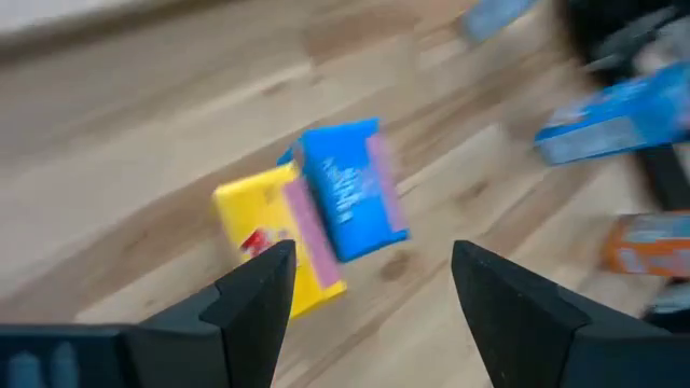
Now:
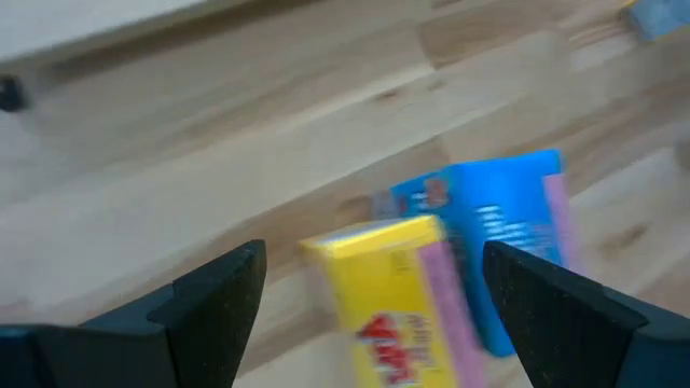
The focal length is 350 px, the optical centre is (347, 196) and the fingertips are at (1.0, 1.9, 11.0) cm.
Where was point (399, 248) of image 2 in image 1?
[267, 186]
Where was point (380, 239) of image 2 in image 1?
[253, 182]
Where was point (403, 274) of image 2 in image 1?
[271, 202]
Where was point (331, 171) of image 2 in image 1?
[230, 154]
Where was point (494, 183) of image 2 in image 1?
[332, 144]
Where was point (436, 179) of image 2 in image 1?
[296, 146]
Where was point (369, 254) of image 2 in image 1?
[246, 193]
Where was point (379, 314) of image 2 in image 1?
[255, 229]
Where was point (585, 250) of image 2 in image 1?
[443, 204]
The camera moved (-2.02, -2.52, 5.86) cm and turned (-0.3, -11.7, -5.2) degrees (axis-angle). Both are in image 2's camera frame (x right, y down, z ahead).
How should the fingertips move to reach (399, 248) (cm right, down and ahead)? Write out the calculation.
Same point in image 1: (267, 186)
Lens distortion: small
Without the rotation = (267, 186) rotated by (0.3, 11.7, 5.2) degrees = (341, 181)
Shift in y = 181 - 248 = -67 px
Pixels from centre = 181 - 196 = -15 px
Depth = (focal length · move down - pixels from centre · move ahead) / shift = (350 · (-2.52) - (-15) · 5.86) / (-67) = (-882 - (-87.9)) / (-67) = -794.1 / (-67) = 11.9 cm
Right of the camera = (x - centre x) · depth / focal length = (399 - 347) · 11.9 / 350 = 1.8 cm
Down from the camera = (y - centre y) · depth / focal length = (248 - 196) · 11.9 / 350 = 1.8 cm
From the fingertips = (right, down, depth) - fingertips = (1.8, 1.8, 11.9) - (1.0, 1.9, 11.0) = (0.8, -0.1, 0.9) cm
Would the fingertips close on that exact spot? maybe
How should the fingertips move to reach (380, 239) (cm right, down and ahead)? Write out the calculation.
Same point in image 1: (253, 182)
Lens distortion: small
Without the rotation = (253, 182) rotated by (0.3, 11.7, 5.2) degrees = (328, 176)
Shift in y = 176 - 239 = -63 px
Pixels from centre = 176 - 196 = -20 px
Depth = (focal length · move down - pixels from centre · move ahead) / shift = (350 · (-2.52) - (-20) · 5.86) / (-63) = (-882 - (-117.2)) / (-63) = -764.8 / (-63) = 12.1 cm
Right of the camera = (x - centre x) · depth / focal length = (380 - 347) · 12.1 / 350 = 1.1 cm
Down from the camera = (y - centre y) · depth / focal length = (239 - 196) · 12.1 / 350 = 1.5 cm
From the fingertips = (right, down, depth) - fingertips = (1.1, 1.5, 12.1) - (1.0, 1.9, 11.0) = (0.1, -0.4, 1.1) cm
Would the fingertips close on that exact spot? maybe
